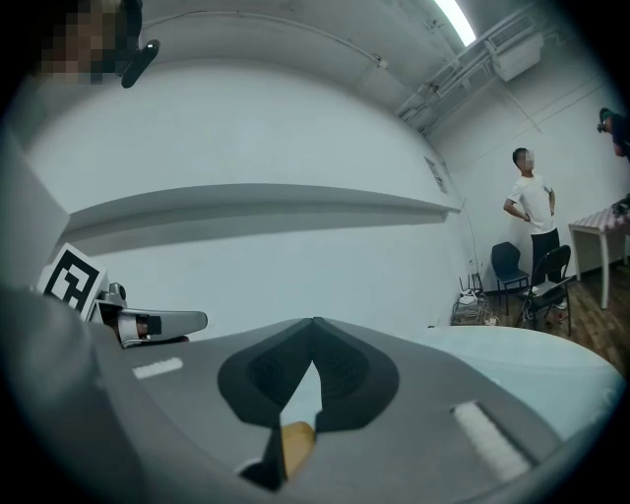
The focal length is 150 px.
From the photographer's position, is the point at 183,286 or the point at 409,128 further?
the point at 409,128

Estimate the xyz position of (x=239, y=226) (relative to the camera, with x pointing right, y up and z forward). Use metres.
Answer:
(-0.350, 0.105, 0.635)

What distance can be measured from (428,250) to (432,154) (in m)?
1.91

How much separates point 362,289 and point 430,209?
1.38 meters

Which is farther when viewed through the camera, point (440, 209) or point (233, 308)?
point (440, 209)

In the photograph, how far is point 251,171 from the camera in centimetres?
53.8

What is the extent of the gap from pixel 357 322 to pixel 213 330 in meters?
0.70

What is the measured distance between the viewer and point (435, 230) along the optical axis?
144.0cm

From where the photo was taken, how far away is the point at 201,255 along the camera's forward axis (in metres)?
0.54

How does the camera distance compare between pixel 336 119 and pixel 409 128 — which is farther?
pixel 409 128

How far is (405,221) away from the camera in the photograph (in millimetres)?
1181

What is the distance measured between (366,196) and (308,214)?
386 millimetres

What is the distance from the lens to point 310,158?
68.2cm

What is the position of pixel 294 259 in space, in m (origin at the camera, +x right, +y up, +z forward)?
(-0.101, -0.046, 0.705)

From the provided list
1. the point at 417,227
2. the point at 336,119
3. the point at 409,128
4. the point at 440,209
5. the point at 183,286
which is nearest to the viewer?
the point at 183,286

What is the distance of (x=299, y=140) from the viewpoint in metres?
0.69

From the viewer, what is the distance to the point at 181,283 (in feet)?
1.56

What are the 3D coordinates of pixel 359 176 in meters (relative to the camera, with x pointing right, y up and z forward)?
(0.257, 0.429, 0.804)

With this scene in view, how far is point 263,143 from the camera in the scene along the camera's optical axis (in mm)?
594

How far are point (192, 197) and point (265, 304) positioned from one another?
21.43 inches

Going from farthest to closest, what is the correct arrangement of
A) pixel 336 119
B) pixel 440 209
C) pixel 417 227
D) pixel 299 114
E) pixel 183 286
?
pixel 440 209, pixel 417 227, pixel 336 119, pixel 299 114, pixel 183 286

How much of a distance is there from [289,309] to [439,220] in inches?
81.43

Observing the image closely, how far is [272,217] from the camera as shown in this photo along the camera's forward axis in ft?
2.34
